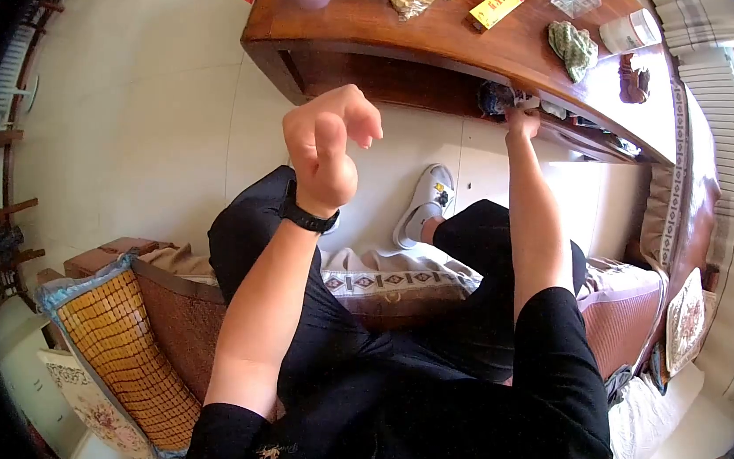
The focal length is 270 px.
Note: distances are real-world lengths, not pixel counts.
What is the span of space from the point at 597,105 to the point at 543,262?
0.436 meters

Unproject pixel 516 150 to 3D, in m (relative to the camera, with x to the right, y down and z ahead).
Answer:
(0.286, -0.152, 0.446)

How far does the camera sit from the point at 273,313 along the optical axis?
0.282 meters

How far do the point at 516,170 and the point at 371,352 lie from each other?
427mm

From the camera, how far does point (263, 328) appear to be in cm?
28.4

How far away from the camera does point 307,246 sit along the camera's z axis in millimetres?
266

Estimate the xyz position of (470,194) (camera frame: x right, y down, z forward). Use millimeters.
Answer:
(354, -118, 880)

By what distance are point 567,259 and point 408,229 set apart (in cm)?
56.2

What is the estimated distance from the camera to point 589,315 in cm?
60.8

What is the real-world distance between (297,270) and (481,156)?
78.9 centimetres

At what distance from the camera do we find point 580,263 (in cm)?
40.1

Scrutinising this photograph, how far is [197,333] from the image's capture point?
1.552 ft

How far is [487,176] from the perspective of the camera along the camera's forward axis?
2.798 feet

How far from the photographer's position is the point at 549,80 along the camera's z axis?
37.7cm

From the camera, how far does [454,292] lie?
0.613 metres

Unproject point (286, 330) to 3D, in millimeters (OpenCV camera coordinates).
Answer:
(-101, 126, 312)
